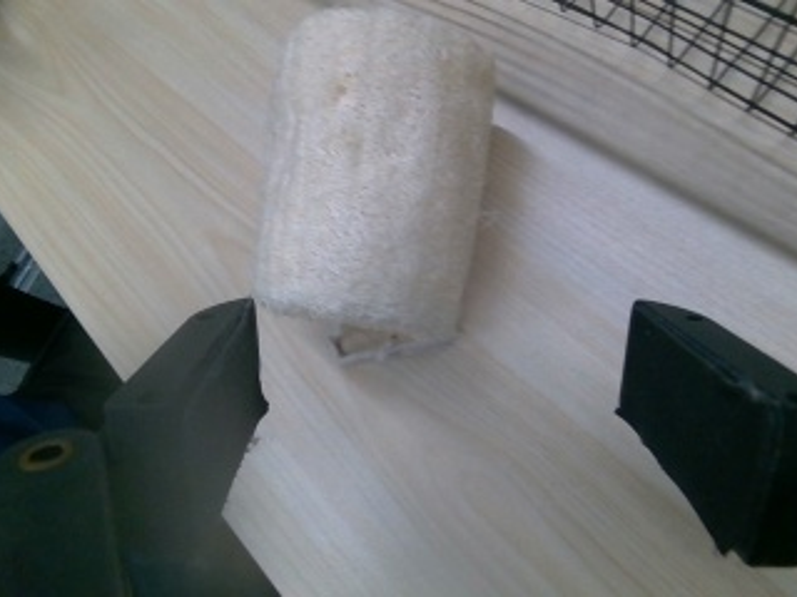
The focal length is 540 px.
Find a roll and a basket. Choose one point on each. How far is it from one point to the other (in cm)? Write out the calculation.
Roll: at (374, 175), depth ≈ 13.2 cm
Basket: at (790, 60), depth ≈ 14.9 cm
Offset across the image ≈ 12.0 cm
Depth offset = 14.9 − 13.2 = 1.7 cm
Total distance = √(offset across the image² + depth offset²) = √(12.0² + 1.7²) = 12.1 cm
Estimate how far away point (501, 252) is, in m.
0.173
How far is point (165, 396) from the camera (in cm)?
6.9
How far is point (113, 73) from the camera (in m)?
0.264
